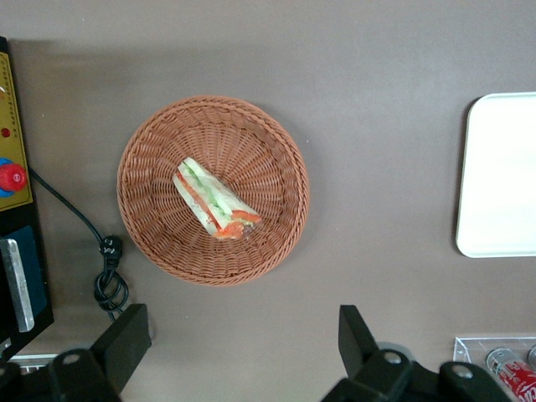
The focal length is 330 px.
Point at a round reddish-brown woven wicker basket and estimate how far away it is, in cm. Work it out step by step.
Pixel: (150, 133)
Opposite edges: (116, 190), (308, 190)
Apparent size = 308 - 116 = 192 px
Actual size ≈ 29.2 cm
Depth = focal length · actual size / apparent size = 330 · 29.2 / 192 = 50.2 cm
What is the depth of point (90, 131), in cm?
52.8
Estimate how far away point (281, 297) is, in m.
0.587
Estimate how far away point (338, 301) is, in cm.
58.5
